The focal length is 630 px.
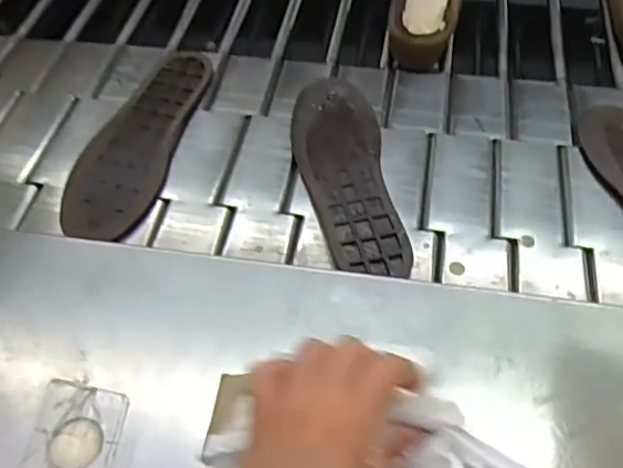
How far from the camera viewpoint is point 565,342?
17.78 inches

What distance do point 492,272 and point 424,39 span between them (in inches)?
11.69

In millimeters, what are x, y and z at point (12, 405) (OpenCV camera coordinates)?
(-206, 118, 435)

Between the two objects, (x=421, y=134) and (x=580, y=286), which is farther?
(x=421, y=134)

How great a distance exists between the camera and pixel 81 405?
0.436 metres

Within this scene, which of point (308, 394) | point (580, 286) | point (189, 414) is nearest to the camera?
point (308, 394)

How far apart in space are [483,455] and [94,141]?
1.630ft

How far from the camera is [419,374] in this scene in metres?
0.350

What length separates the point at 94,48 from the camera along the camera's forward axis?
0.759m

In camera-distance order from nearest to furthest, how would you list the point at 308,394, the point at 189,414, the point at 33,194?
1. the point at 308,394
2. the point at 189,414
3. the point at 33,194

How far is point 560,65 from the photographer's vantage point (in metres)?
0.712

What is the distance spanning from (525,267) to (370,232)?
0.136m

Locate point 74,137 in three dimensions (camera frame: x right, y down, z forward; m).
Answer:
(-0.252, -0.103, 0.672)

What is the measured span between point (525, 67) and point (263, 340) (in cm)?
80.4

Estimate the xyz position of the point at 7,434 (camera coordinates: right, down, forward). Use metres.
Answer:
(-0.204, 0.134, 0.423)

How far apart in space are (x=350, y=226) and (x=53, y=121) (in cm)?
35.8

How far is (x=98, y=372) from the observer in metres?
0.455

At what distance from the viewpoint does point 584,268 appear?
0.541 metres

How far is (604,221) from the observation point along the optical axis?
57.5 cm

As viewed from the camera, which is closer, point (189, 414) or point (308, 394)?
point (308, 394)

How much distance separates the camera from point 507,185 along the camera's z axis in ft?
1.963

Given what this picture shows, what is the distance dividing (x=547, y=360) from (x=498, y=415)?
0.056m

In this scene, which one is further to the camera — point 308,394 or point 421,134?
point 421,134
